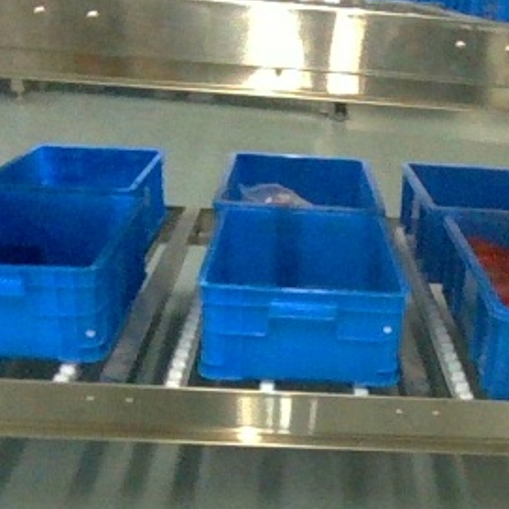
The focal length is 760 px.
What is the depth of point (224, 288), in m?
1.107
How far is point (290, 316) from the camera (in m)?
1.132
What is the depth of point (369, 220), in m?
1.486
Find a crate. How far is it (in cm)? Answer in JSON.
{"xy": [314, 265], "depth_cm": 152.4}
